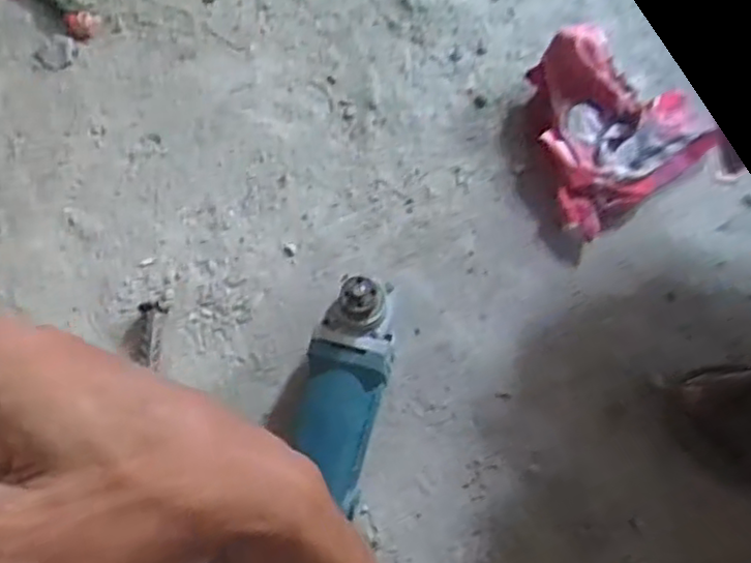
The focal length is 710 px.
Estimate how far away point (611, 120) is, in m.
0.650
